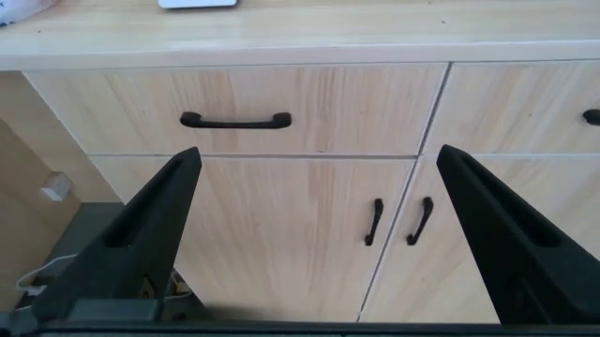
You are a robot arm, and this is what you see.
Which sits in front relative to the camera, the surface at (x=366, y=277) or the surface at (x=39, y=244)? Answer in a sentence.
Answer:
The surface at (x=366, y=277) and the surface at (x=39, y=244) differ in depth, and the closer of them is the surface at (x=366, y=277).
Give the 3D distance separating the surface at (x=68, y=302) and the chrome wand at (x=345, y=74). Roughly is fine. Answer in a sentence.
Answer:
No chrome wand in view, so I can't say.
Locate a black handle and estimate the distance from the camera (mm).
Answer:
(x=235, y=124), 367 mm
